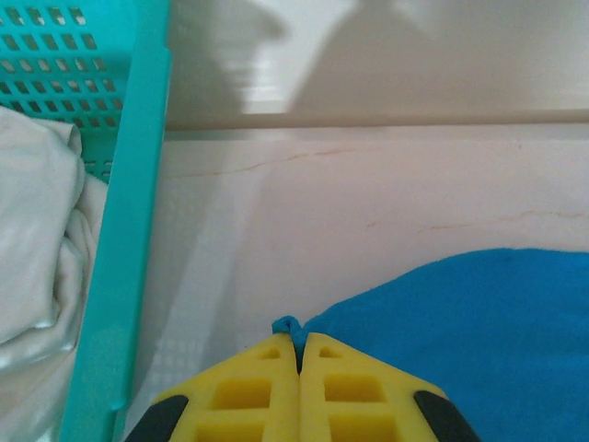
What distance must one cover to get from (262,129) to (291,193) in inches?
2.57

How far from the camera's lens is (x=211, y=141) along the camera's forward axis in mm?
261

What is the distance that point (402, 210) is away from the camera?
24.0cm

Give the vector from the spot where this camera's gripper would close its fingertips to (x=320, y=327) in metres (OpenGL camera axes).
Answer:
(0.012, -0.023, -0.104)

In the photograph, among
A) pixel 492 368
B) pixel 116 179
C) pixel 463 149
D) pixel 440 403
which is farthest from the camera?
pixel 463 149

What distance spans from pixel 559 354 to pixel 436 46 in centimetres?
19.0

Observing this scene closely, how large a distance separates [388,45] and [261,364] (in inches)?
8.45

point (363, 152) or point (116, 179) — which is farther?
point (363, 152)

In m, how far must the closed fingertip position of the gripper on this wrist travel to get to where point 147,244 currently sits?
0.064

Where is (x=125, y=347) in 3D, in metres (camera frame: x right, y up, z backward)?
(-0.049, -0.037, -0.105)

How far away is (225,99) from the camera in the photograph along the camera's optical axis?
10.35 inches

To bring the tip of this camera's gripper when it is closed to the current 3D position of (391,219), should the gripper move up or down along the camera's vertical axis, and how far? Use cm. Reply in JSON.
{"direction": "up", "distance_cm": 3.5}

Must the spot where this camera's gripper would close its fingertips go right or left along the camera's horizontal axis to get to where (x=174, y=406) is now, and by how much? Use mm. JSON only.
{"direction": "left", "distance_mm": 22}

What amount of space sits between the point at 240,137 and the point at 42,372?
0.185 meters

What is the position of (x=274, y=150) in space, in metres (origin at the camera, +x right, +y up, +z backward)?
(-0.014, 0.050, -0.258)

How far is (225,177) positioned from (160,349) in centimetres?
11.6

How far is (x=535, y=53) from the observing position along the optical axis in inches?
9.15

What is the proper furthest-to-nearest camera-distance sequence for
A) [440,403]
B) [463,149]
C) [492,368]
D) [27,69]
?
1. [463,149]
2. [27,69]
3. [492,368]
4. [440,403]

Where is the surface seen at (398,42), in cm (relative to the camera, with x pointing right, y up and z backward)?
(6.4, 11.0, -22.3)

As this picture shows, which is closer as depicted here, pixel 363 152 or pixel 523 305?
pixel 523 305

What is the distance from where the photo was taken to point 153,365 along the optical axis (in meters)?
0.199

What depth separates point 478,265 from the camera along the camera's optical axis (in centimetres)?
21.4

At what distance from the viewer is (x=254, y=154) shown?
0.257 meters

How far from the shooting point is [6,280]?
16.7cm

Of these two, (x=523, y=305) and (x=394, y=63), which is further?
(x=394, y=63)

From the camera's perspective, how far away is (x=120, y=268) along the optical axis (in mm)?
115

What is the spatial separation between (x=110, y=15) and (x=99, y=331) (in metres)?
0.158
